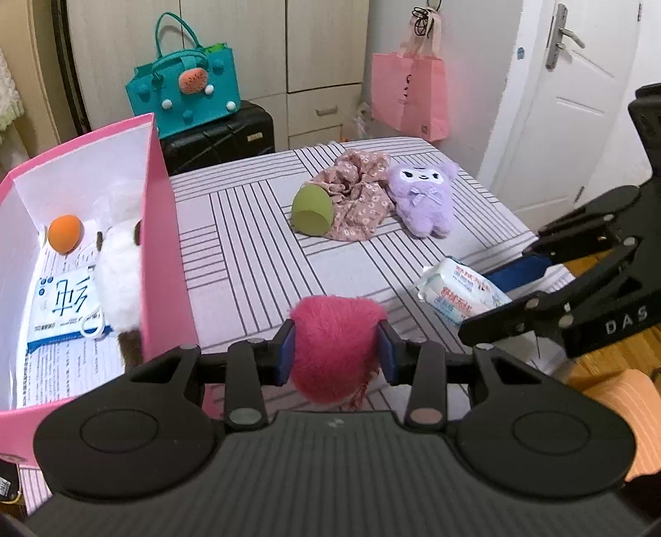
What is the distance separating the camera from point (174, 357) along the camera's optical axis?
8.4 cm

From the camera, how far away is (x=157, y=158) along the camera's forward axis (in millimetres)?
230

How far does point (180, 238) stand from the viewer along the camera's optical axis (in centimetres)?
27.8

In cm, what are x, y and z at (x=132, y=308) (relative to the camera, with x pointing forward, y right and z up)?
(17.5, -13.5, -3.5)

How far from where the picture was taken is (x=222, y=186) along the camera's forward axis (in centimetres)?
33.9

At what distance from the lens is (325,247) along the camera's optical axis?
28.0cm

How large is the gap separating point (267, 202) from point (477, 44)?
735mm

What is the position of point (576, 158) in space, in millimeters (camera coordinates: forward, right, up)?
(954, 1028, 411)

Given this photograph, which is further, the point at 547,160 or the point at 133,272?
the point at 547,160

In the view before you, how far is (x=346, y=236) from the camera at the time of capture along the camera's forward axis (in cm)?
28.4

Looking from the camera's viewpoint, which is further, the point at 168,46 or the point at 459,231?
the point at 168,46

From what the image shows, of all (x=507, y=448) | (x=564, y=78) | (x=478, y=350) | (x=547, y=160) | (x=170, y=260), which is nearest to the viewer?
(x=507, y=448)

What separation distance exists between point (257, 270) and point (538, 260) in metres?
0.22

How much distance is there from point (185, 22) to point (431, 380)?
3.312 ft

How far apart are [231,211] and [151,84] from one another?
0.57 m

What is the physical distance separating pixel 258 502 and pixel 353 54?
1.26 metres

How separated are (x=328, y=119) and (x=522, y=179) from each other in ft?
2.55

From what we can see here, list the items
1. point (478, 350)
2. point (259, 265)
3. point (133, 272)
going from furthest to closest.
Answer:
point (259, 265) > point (133, 272) > point (478, 350)

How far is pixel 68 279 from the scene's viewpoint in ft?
0.66

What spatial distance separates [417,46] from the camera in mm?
762

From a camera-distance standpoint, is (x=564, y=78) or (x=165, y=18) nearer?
(x=165, y=18)

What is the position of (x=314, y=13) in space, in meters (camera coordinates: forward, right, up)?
(0.808, -0.064, 0.823)

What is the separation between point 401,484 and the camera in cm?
3.8
